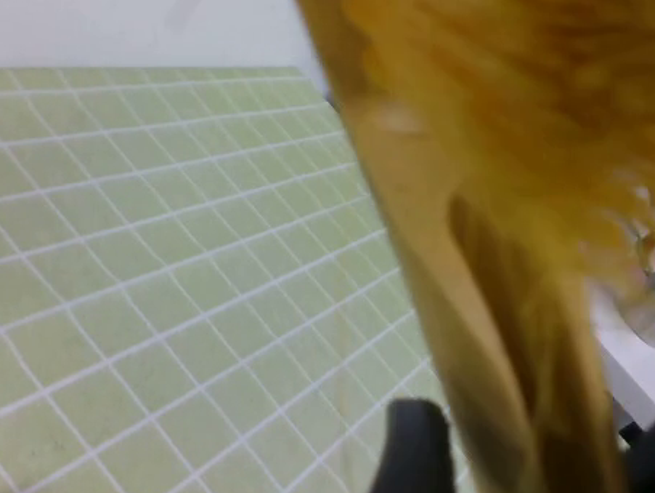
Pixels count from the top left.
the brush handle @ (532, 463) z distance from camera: 10.7 cm
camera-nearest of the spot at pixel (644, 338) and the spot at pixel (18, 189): The spot at pixel (18, 189)
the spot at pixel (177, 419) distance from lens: 49.7 cm
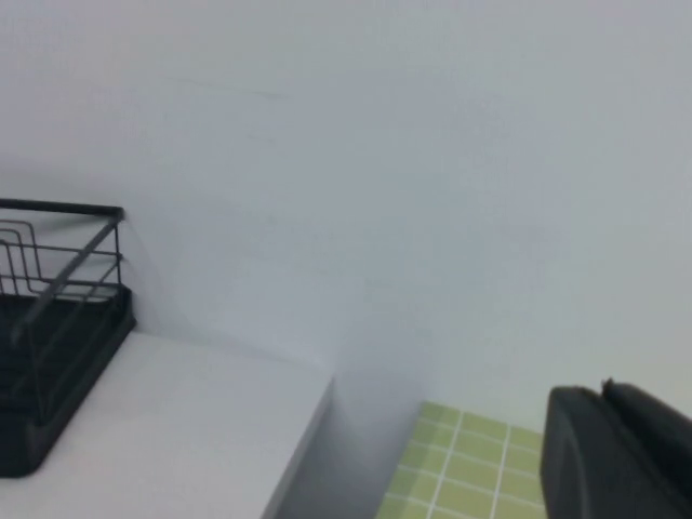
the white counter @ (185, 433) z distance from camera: 59.2 cm
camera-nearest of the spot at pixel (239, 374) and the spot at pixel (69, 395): The spot at pixel (69, 395)
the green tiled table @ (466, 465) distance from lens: 58.7 cm
